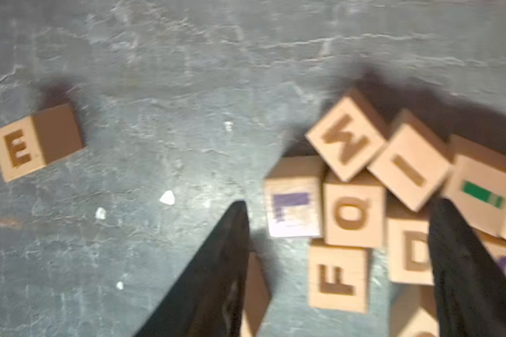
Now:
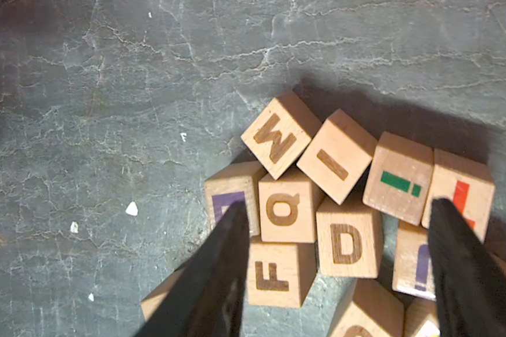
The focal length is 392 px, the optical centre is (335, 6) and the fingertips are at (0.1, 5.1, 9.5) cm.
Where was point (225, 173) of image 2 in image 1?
[284, 170]
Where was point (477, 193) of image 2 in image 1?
out of view
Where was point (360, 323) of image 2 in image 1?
[429, 329]
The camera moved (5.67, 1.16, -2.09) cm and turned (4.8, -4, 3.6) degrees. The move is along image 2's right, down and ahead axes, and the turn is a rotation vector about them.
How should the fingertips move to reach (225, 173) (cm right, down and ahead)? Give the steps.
Match in image 1: (284, 170)
Lens distortion: small
Without the rotation = (284, 170) rotated by (-4.8, 4, -3.6) degrees = (322, 211)
Disparity in x = 322 − 225 = 97 px
Pixels from centre = 322 − 335 = -13 px
Depth = (focal length × move right − pixels from centre × move ahead) ÷ disparity = (392 × 5.67 − (-13) × (-2.09)) ÷ 97 = (2222.64 − 27.17) ÷ 97 = 2195.47 ÷ 97 = 22.6 cm
Right of the camera ≈ -6.3 cm
Down from the camera ≈ 9.0 cm
Offset = (right, down, depth) − fingertips = (-6.3, 9.0, 22.6) − (0.1, 5.1, 9.5) = (-6.4, 3.9, 13.1) cm
Between the fingers? no
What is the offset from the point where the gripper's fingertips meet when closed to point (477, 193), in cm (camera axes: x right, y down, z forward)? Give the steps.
Match in image 1: out of view, so can't triangulate
Depth ≈ 18.9 cm
Right of the camera ≈ 6.9 cm
Down from the camera ≈ 8.4 cm
Offset = (right, down, depth) − fingertips = (6.9, 8.4, 18.9) − (0.1, 5.1, 9.5) = (6.8, 3.3, 9.4) cm
Between the fingers? no
